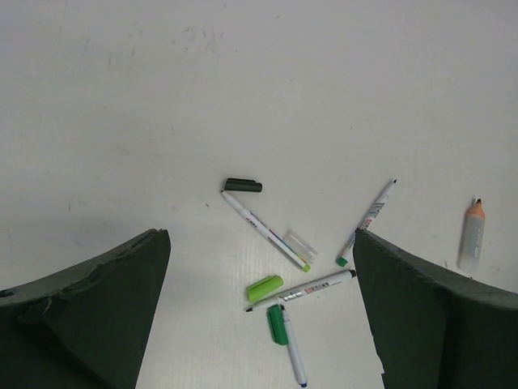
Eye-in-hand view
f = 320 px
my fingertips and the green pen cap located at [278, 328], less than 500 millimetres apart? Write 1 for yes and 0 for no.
1
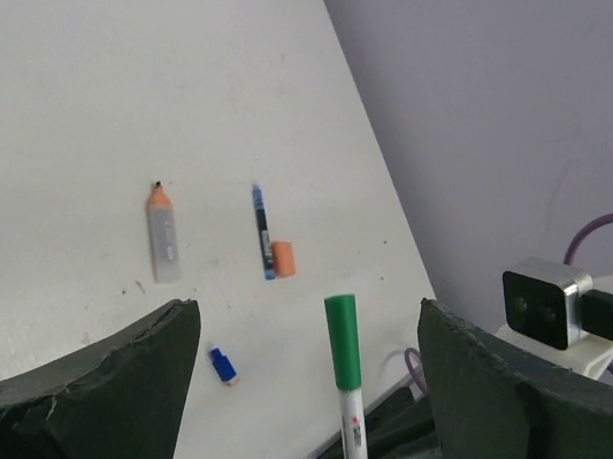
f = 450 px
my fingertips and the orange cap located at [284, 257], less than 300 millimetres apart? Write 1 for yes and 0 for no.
0
